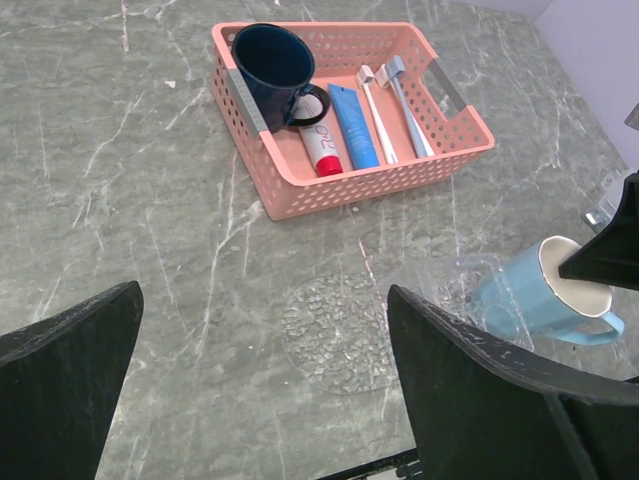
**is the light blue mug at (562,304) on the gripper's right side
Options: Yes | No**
Yes

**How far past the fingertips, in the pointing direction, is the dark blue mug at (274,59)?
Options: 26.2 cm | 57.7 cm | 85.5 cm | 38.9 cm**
38.9 cm

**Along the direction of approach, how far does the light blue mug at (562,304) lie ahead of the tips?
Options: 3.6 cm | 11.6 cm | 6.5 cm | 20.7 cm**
11.6 cm

